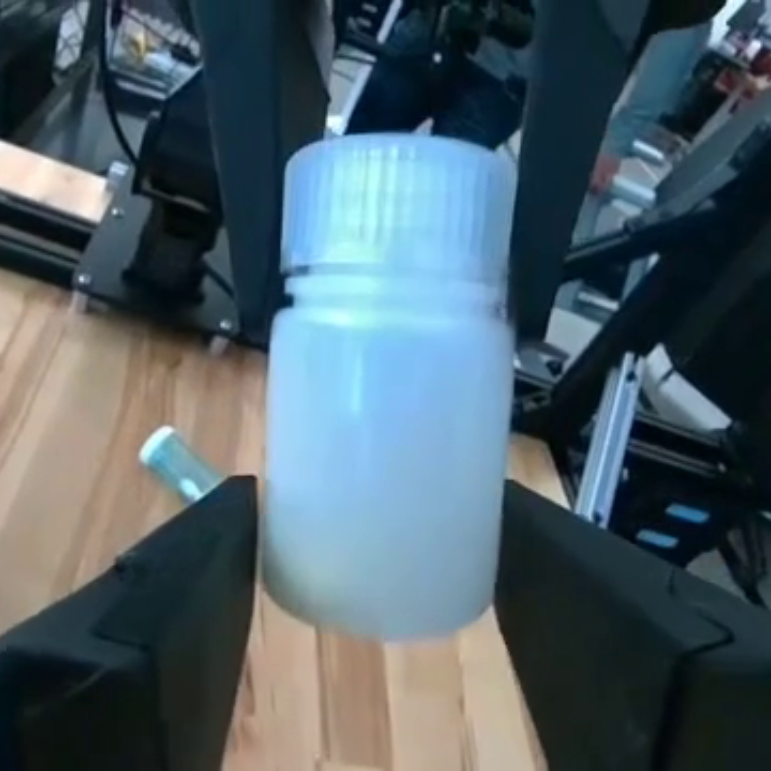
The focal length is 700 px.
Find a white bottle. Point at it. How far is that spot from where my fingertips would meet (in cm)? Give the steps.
Where the fingertips would meet: pixel (383, 512), depth ≈ 11.0 cm
White bottle: pixel (388, 386), depth ≈ 8.7 cm
Forward = object depth − fingertip depth = 8.7 − 11.0 = -2.3 cm
Right of the fingertips ≈ -0.1 cm
Down from the fingertips ≈ -2.0 cm
Distance = √(forward² + right² + down²) = √((-2.3)² + (-0.1)² + (-2.0)²) = 3.0 cm
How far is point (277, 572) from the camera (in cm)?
9.7
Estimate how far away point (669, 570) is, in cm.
7.4
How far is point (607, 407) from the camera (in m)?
0.572
